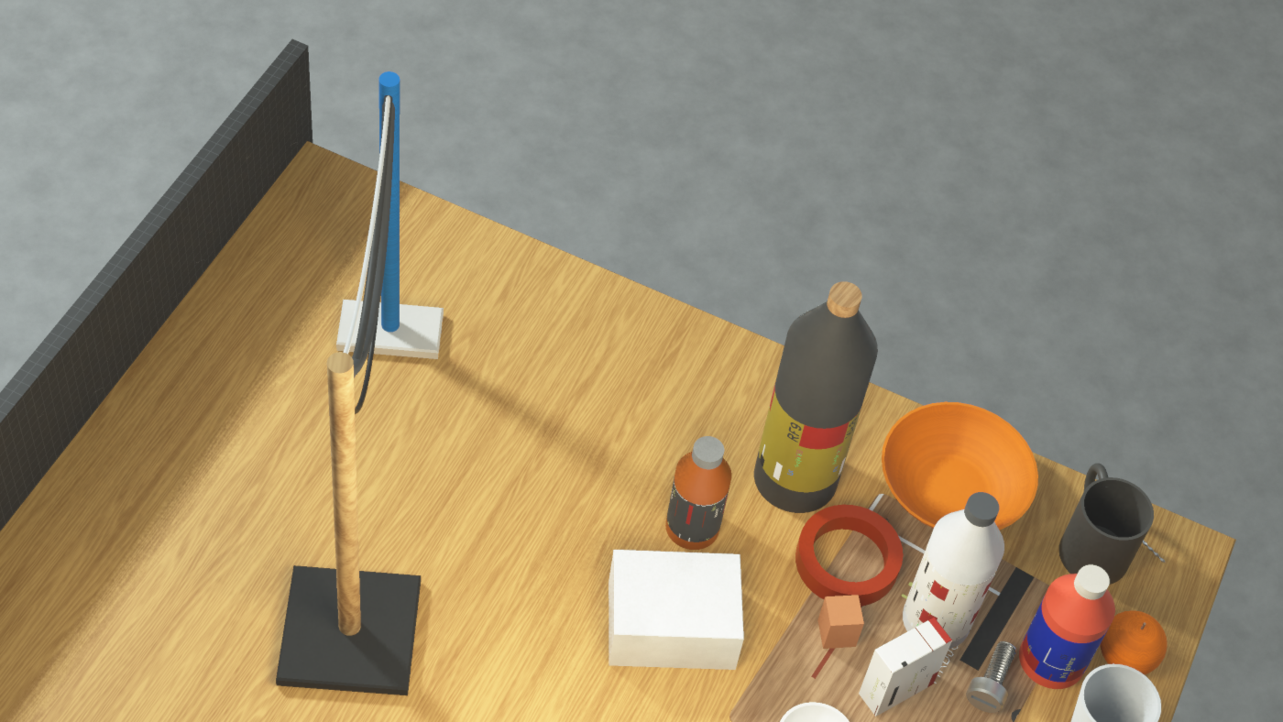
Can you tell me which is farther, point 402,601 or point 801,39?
point 801,39

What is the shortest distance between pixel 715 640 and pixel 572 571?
7.04 inches

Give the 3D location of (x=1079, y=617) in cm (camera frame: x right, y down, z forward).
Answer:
(41.1, 24.0, 202.7)

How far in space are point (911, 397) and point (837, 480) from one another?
113.5 centimetres

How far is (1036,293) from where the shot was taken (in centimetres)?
345.8

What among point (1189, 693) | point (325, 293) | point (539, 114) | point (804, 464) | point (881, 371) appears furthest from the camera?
point (539, 114)

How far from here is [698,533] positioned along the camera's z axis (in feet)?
7.068

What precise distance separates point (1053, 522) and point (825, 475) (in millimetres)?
259

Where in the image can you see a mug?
(1106, 525)

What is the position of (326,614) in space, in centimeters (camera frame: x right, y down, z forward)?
(-30.3, 24.4, 208.2)

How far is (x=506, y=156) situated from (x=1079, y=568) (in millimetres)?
1590

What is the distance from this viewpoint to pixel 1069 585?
6.679 ft

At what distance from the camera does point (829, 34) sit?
3.759 m

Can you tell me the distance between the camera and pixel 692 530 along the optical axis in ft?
7.056

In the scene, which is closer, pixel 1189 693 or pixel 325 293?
pixel 325 293

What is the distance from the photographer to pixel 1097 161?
11.939ft

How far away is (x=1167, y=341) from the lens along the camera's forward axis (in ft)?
11.237

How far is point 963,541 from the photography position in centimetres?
200.4
